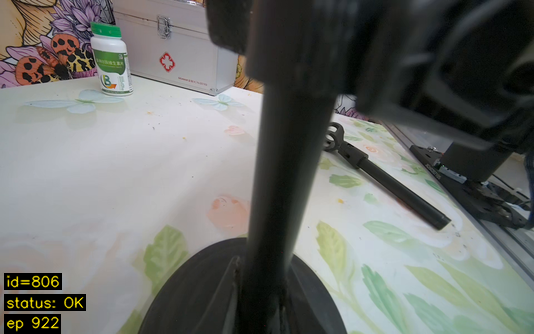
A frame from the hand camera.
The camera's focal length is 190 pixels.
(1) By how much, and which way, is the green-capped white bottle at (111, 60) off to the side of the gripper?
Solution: 26.1 cm left
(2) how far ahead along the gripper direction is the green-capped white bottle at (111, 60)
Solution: Roughly 30.3 cm
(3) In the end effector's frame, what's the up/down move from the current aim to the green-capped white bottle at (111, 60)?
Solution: 8.8 cm up
